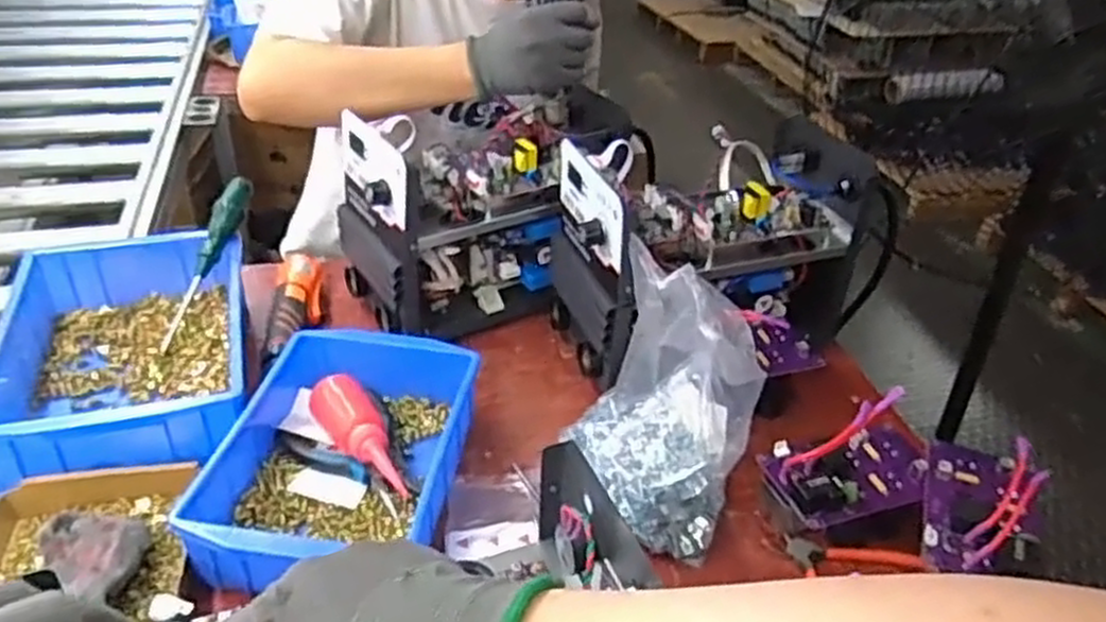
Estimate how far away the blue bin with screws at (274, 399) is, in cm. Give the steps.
Edges: (176, 502), (447, 502)
Actual size ~ 22.9 cm
Size in pixels = 447 - 176 = 271 px
Focal length ~ 820 px
Distance = focal length * actual size / size in pixels = 820 * 22.9 / 271 = 69.3 cm
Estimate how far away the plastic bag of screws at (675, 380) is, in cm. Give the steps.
Edges: (716, 288), (633, 533)
Actual size ~ 21.4 cm
Size in pixels = sqrt((716 - 633)**2 + (533 - 288)**2) = 259 px
Distance = focal length * actual size / size in pixels = 820 * 21.4 / 259 = 67.8 cm
